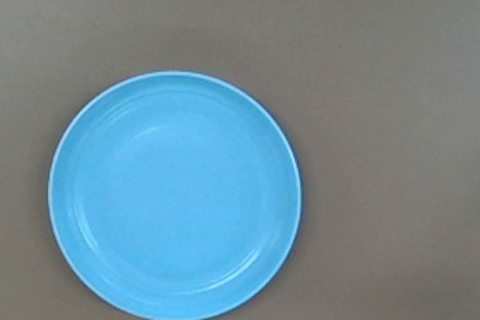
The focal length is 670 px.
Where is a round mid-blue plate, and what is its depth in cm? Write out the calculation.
Pixel: (174, 173)
Edges: (48, 196), (300, 196)
Apparent size = 300 - 48 = 252 px
True size: about 20.1 cm
Depth = focal length * true size / apparent size = 670 * 20.1 / 252 = 53.4 cm
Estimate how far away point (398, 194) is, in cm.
54.6
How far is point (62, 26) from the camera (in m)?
0.518
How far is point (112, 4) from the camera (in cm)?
51.5
